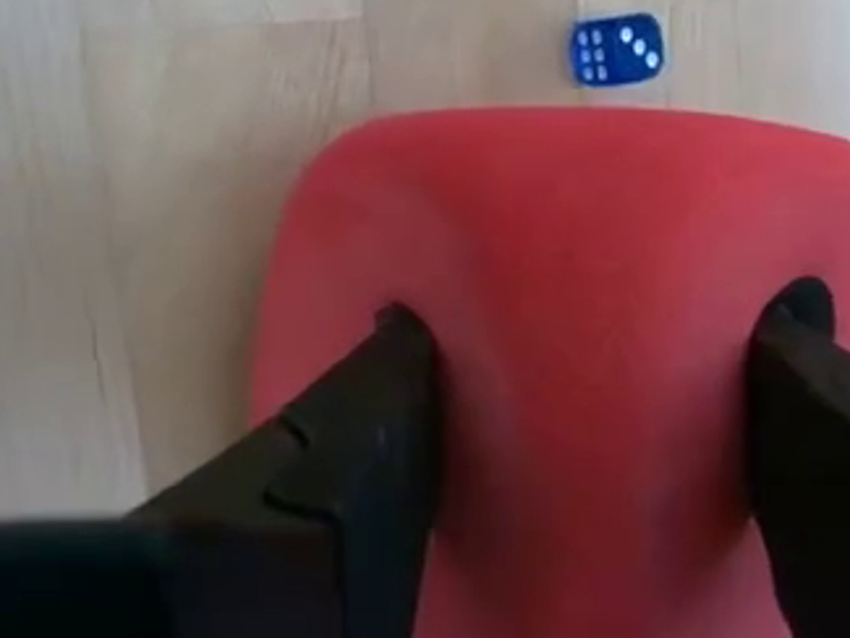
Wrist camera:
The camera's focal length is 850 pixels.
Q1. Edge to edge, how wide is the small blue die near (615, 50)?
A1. Approx. 13 mm

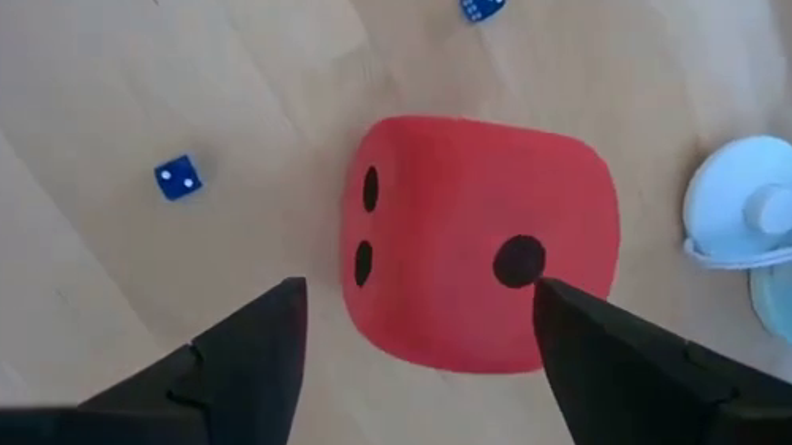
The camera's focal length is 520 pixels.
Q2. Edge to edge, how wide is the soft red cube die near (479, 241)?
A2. Approx. 102 mm

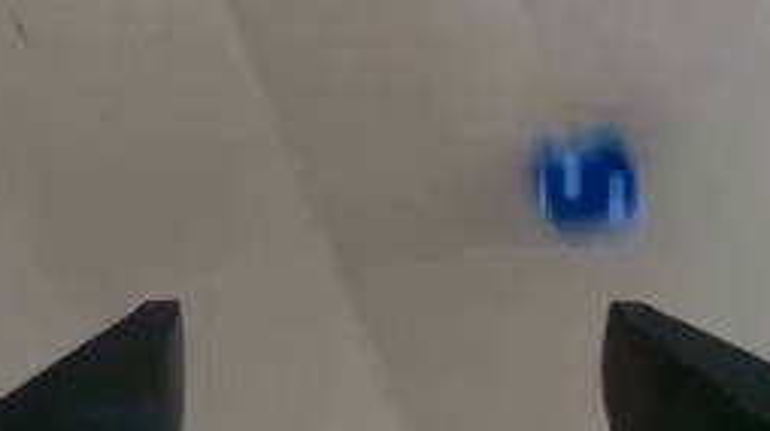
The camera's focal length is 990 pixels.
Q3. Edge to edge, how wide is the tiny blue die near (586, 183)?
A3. Approx. 18 mm

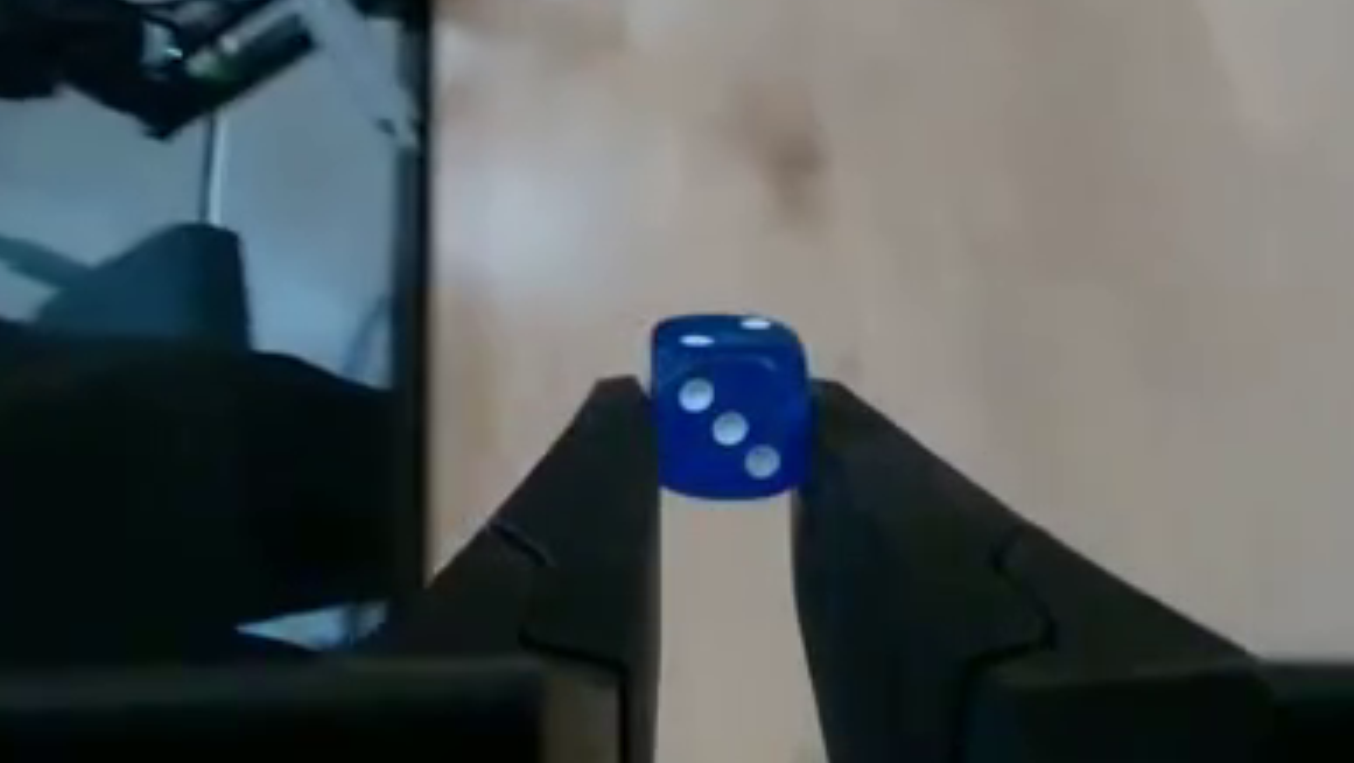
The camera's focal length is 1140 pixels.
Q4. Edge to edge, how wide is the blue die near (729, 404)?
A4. Approx. 14 mm

